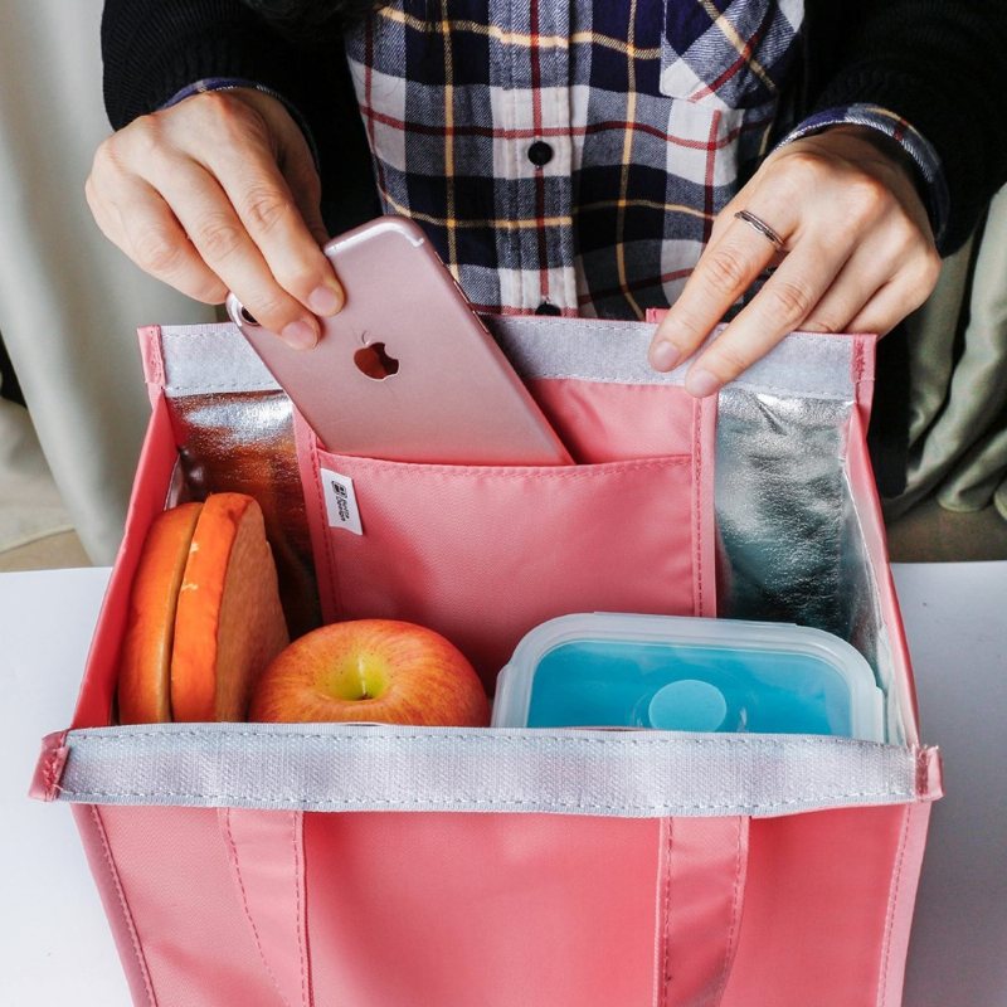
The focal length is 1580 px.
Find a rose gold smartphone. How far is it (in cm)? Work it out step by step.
Pixel: (405, 363)
Opposite edges: (232, 295), (569, 463)
Size in pixels = √((569 − 232)² + (463 − 295)²) = 377 px
Physical size ≈ 12.6 cm
Depth = focal length × physical size / size in pixels = 1580 × 12.6 / 377 = 52.8 cm
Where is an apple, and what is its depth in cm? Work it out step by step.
Pixel: (371, 677)
Opposite edges: (261, 677), (480, 682)
Size in pixels = √((480 − 261)² + (682 − 677)²) = 219 px
Physical size ≈ 7.3 cm
Depth = focal length × physical size / size in pixels = 1580 × 7.3 / 219 = 52.7 cm
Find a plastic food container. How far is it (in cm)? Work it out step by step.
Pixel: (689, 676)
Opposite edges: (504, 669), (881, 691)
Size in pixels = √((881 − 504)² + (691 − 669)²) = 378 px
Physical size ≈ 12.9 cm
Depth = focal length × physical size / size in pixels = 1580 × 12.9 / 378 = 53.9 cm
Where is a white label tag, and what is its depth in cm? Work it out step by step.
Pixel: (340, 501)
Opposite edges: (329, 468), (354, 534)
Size in pixels = √((354 − 329)² + (534 − 468)²) = 71 px
Physical size ≈ 2.5 cm
Depth = focal length × physical size / size in pixels = 1580 × 2.5 / 71 = 55.6 cm
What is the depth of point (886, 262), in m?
0.540
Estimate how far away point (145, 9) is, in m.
0.661
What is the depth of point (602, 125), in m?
0.681
